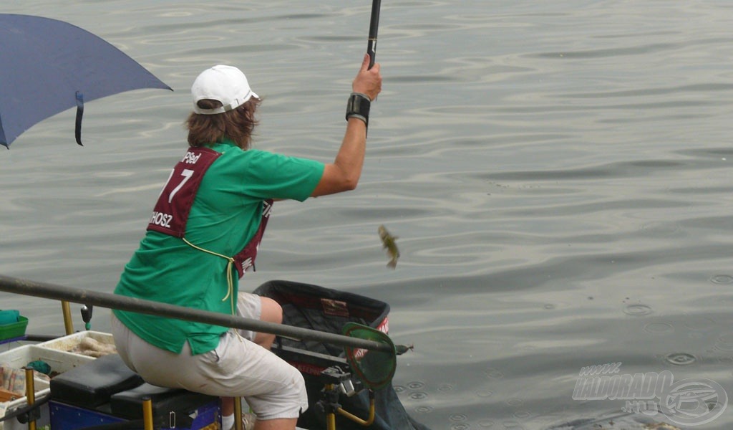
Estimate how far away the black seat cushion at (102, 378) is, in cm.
775.4
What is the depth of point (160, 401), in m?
7.426
